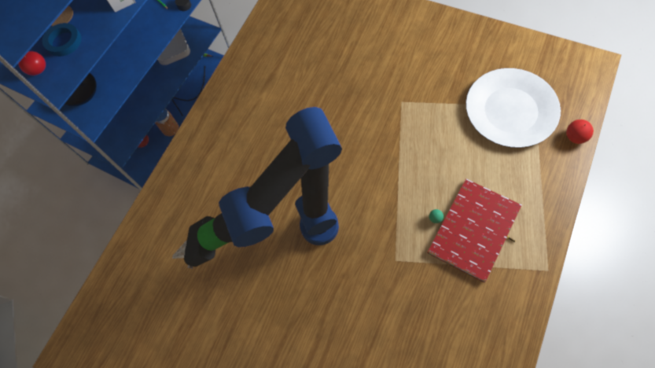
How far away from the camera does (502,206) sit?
4.464 feet

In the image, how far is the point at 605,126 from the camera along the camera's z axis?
2110 mm

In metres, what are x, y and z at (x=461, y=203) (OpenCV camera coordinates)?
(0.365, 0.052, 1.373)

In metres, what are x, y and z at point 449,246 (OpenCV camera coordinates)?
(0.320, 0.164, 1.329)

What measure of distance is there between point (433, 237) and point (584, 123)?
0.526 meters

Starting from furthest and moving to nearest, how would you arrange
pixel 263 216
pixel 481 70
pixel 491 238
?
pixel 481 70, pixel 491 238, pixel 263 216

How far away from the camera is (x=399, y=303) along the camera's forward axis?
1298mm

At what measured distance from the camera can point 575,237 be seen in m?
1.937

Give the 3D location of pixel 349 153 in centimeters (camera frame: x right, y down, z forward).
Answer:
(6.4, -8.8, 147.9)

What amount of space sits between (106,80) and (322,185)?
1174 millimetres

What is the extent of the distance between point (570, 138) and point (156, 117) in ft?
4.944

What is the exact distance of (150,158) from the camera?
2212 millimetres

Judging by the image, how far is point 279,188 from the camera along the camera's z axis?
3.059 ft

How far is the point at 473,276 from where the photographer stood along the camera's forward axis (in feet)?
4.296

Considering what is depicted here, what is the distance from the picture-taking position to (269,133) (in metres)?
1.526

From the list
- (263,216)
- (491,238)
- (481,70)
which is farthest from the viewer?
(481,70)

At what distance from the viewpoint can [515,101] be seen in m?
1.498

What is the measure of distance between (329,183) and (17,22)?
980 mm

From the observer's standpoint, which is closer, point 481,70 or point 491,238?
point 491,238

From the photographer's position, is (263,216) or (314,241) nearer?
(263,216)

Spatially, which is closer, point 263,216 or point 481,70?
point 263,216

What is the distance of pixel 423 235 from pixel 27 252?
5.447ft

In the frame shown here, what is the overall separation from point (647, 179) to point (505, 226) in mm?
1054
